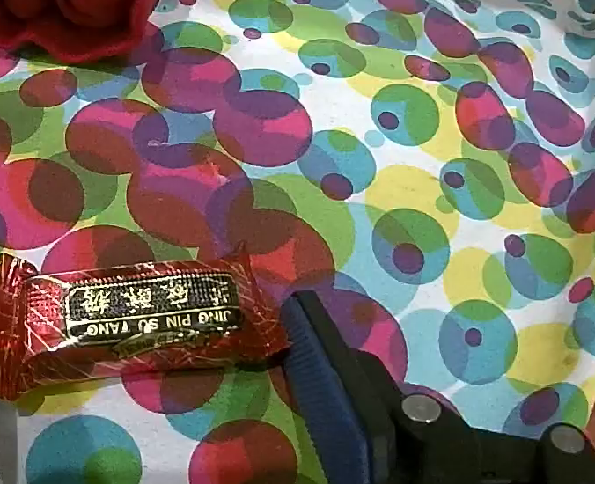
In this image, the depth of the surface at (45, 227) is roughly 13 centimeters.
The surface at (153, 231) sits 14 centimeters from the camera.
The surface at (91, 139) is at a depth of 15 centimeters.
